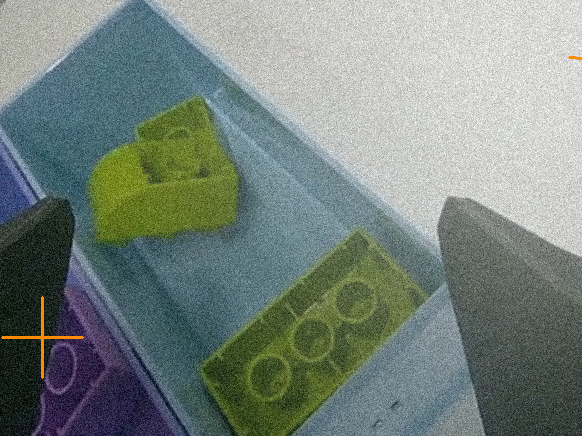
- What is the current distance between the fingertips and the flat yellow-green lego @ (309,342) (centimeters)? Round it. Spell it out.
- six centimetres
